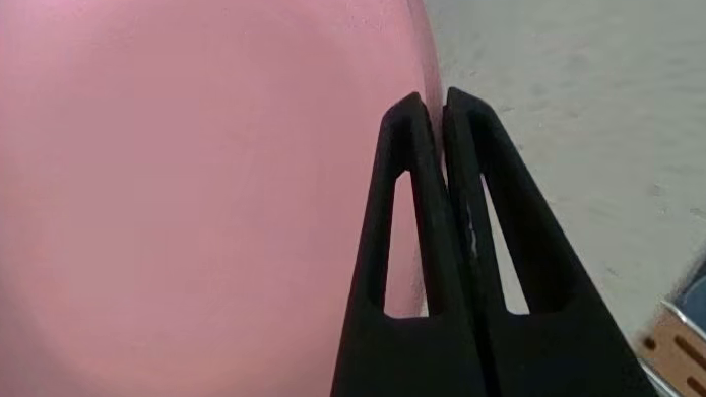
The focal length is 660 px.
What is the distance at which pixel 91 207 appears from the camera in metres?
0.226

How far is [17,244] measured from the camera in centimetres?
22.7

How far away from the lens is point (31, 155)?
23.3 centimetres

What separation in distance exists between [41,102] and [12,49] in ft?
0.070

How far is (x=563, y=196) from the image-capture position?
9.10 inches

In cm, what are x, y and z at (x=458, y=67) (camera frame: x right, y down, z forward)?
(3.9, -4.8, 23.9)

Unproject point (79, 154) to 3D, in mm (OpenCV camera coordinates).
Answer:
(-93, -15, 230)

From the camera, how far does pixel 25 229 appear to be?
0.229 metres

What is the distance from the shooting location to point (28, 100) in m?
0.234

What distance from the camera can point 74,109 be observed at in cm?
23.1

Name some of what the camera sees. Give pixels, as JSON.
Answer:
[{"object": "salmon-pink plate", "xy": [150, 180]}]

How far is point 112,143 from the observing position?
225mm
